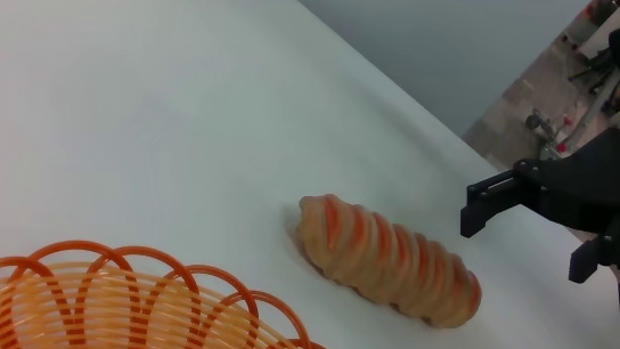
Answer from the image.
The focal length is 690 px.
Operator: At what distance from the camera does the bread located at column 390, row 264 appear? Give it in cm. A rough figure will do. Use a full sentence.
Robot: The range from the camera to the bread located at column 390, row 264 is 42 centimeters.
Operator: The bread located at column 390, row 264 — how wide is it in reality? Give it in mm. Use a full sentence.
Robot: Side to side, the width of the bread located at column 390, row 264 is about 52 millimeters.
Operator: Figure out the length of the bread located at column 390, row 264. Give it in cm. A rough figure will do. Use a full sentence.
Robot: The physical length of the bread located at column 390, row 264 comes to roughly 13 centimeters.
